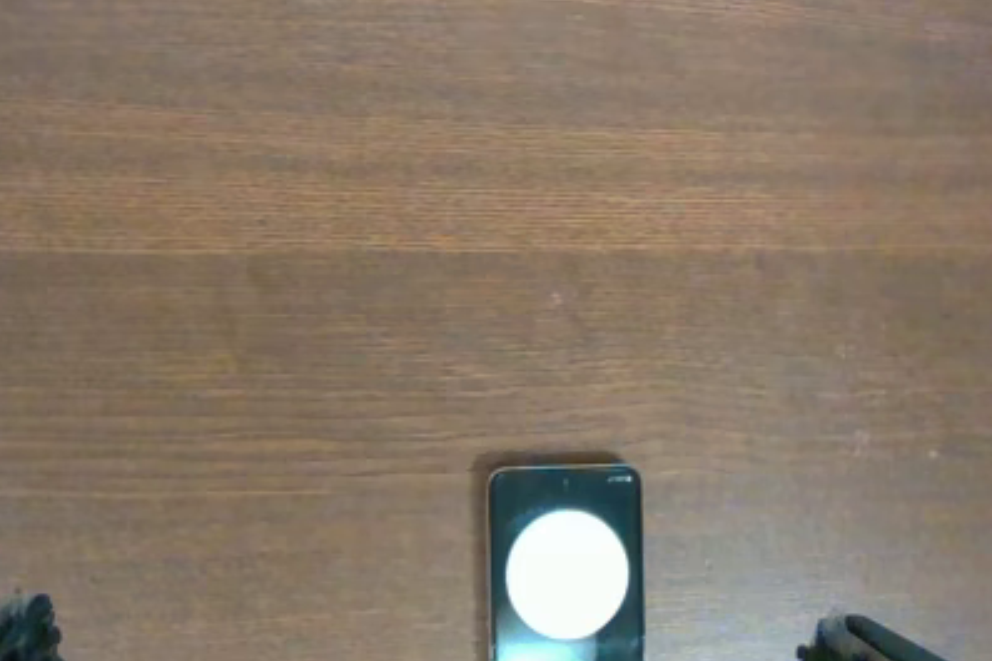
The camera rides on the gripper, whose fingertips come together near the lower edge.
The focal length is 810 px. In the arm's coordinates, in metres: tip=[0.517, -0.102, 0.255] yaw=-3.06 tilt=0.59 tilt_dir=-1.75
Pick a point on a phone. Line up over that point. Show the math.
Phone: pixel (564, 510)
Spot straight below the gripper: (340, 509)
Error right in the image ≈ 0.099 m
Error up in the image ≈ 0.001 m
Image right, in the arm's axes = (cos(yaw), sin(yaw)) = (cos(-3.06), sin(-3.06)) = (-0.997, -0.082)
Image up, in the arm's axes = (-sin(yaw), cos(yaw)) = (0.082, -0.997)
Move = error right × image right + error up × image up = 0.099 × (-0.997, -0.082) + 0.001 × (0.082, -0.997) = (-0.099, -0.009) m
Target = tip + move = (0.517, -0.102) + (-0.099, -0.009) = (0.418, -0.111) m
Distance to move = √((-0.099)² + (-0.009)²) = 0.099 m
Lined up before the move (within 0.02 m)? 0.099 ≥ 0.02, so no
